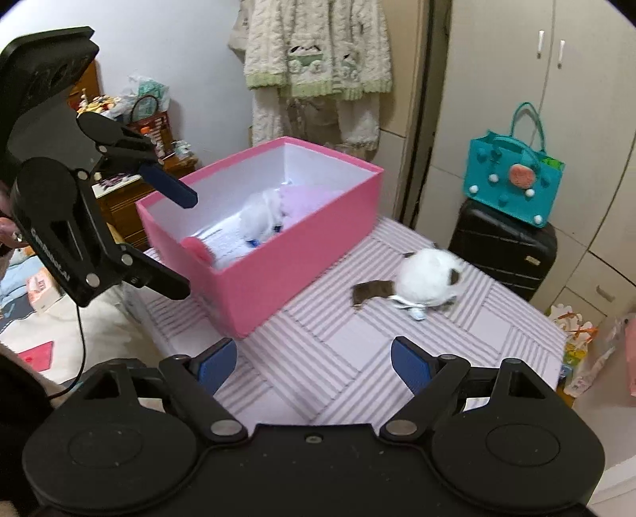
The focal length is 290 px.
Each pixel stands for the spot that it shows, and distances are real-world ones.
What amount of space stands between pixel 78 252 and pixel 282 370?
241 mm

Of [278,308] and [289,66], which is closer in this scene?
[278,308]

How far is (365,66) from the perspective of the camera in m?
0.915

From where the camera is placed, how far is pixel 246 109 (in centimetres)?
144.0

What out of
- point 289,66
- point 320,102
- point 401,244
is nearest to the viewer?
point 401,244

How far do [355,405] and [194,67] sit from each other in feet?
5.099

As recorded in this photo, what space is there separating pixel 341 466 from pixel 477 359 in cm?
33.9

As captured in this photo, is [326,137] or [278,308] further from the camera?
[326,137]

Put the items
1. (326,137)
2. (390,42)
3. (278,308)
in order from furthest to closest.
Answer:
1. (326,137)
2. (390,42)
3. (278,308)

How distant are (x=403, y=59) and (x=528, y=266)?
916mm

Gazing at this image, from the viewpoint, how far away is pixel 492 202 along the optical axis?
78.2 centimetres

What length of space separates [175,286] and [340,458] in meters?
0.151

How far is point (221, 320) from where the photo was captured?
31.3cm

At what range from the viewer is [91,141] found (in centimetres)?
14.6

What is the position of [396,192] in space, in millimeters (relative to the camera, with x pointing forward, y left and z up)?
(1357, -405, 402)

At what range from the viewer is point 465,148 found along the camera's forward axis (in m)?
0.894

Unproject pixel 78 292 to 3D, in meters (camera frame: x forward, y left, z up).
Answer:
(0.109, 0.112, -0.008)

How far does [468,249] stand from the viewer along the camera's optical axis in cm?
87.3

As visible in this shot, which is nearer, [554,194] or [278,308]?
[278,308]

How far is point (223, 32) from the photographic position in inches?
41.69

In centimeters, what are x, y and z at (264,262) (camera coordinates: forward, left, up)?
(29.3, 4.8, 1.4)

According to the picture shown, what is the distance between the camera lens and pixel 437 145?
38.10 inches

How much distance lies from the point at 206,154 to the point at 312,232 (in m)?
1.409
